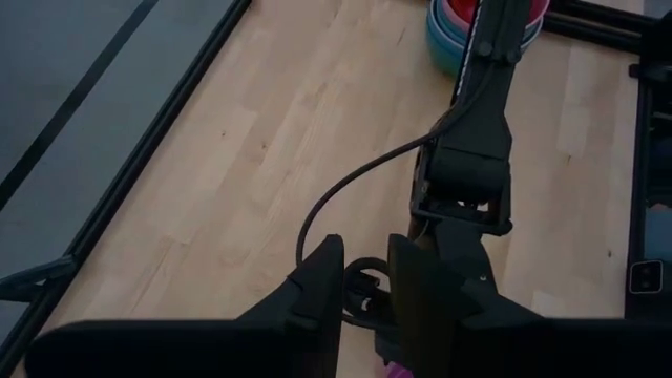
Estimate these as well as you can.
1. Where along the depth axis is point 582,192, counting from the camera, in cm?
51.7 centimetres
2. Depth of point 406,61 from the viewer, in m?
0.608 metres
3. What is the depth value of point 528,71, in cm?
60.0 centimetres
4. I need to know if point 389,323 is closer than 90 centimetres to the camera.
yes
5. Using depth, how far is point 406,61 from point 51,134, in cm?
151.8 centimetres
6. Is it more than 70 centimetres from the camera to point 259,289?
no
